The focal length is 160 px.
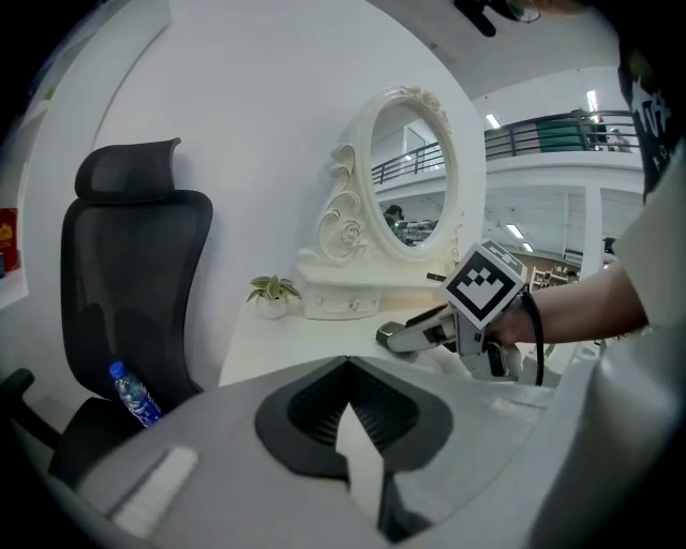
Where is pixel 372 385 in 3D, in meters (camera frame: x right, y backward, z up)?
(0.015, -0.077, -0.060)

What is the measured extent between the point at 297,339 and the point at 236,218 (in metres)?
0.359

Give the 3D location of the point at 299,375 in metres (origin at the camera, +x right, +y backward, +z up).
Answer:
(-0.024, -0.077, -0.054)

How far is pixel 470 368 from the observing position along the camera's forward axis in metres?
0.157

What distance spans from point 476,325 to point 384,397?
5.00 inches

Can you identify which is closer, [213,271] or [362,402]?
[362,402]

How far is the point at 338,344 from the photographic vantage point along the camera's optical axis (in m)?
0.248

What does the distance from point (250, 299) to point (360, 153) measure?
434 millimetres

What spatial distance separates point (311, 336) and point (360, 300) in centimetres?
13.0

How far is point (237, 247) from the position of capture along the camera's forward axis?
0.390m

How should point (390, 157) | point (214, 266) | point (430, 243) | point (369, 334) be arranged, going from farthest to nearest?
1. point (430, 243)
2. point (390, 157)
3. point (214, 266)
4. point (369, 334)

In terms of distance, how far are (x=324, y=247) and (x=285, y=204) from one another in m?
0.169

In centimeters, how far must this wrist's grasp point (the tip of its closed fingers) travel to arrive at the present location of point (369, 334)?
19.9

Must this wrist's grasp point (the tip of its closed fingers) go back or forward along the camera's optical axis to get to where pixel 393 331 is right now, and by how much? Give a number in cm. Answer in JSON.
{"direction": "forward", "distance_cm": 14.1}

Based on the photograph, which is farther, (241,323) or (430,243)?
(430,243)

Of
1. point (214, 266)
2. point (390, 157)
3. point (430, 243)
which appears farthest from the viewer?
point (430, 243)

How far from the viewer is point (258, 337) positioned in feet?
0.733

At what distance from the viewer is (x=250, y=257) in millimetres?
408

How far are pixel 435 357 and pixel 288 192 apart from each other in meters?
0.513

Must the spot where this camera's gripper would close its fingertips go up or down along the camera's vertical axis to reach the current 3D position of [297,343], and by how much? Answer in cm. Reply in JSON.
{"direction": "down", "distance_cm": 5.0}

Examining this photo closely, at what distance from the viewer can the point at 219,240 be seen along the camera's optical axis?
368mm

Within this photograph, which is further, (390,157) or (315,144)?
(390,157)

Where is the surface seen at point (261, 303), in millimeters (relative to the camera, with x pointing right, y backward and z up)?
(-146, -264, -49)

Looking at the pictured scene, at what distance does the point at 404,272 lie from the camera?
546 mm

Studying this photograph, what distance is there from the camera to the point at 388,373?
7.9cm

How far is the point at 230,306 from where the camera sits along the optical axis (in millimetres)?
406

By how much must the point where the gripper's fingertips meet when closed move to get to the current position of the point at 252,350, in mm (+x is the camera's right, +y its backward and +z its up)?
(-134, -83, -48)
